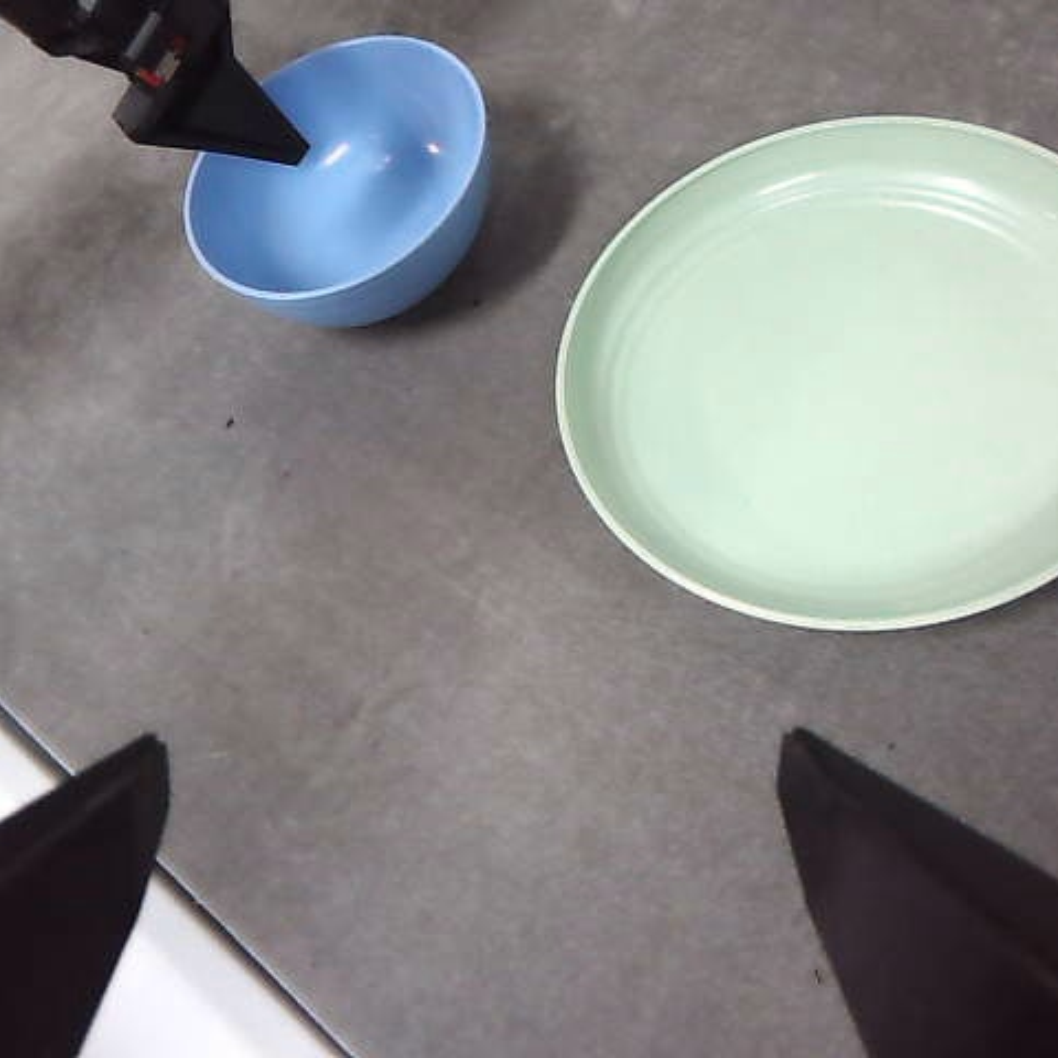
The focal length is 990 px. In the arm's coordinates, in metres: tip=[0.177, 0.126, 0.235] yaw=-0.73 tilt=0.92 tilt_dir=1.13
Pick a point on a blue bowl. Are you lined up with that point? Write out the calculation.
Blue bowl: pixel (342, 179)
Where the gripper would land if lowered straight down: (715, 945)
Gap right in the picture ≈ -0.131 m
Gap up in the picture ≈ 0.331 m
Picture right, in the arm's axes = (cos(yaw), sin(yaw)) = (cos(-0.73), sin(-0.73)) = (0.745, -0.667)
Picture up, in the arm's axes = (-sin(yaw), cos(yaw)) = (0.667, 0.745)
Move = gap right · picture right + gap up · picture up = -0.131 · (0.745, -0.667) + 0.331 · (0.667, 0.745) = (0.123, 0.334) m
Goal = tip + move = (0.177, 0.126) + (0.123, 0.334) = (0.300, 0.460) m
Length of the move = √(0.123² + 0.334²) = 0.356 m
Lined up (within 0.02 m)? 0.356 ≥ 0.02, so no
